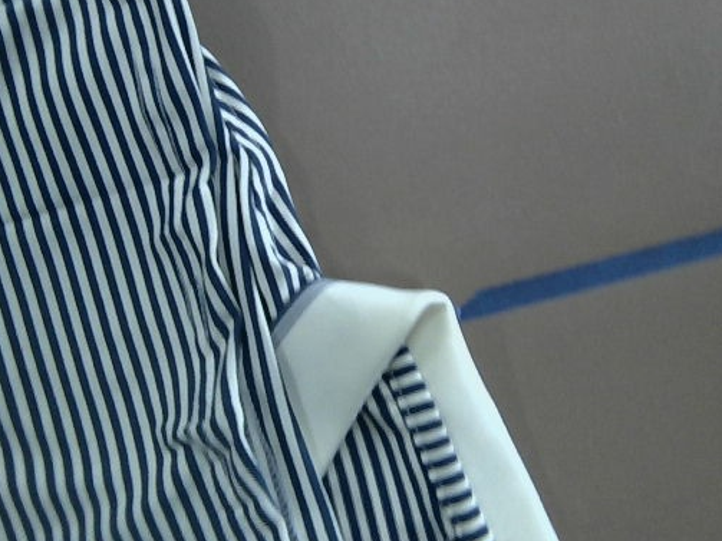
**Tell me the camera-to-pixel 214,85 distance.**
231 mm

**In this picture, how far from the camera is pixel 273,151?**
238 mm

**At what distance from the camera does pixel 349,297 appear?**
217 mm

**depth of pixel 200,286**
219 mm

